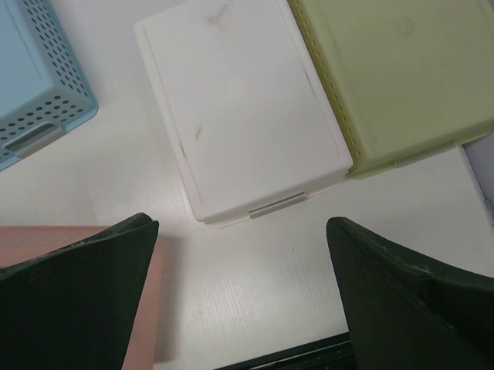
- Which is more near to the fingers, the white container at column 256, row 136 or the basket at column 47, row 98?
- the white container
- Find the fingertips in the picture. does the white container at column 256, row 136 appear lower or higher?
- higher
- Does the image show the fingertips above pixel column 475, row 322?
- yes
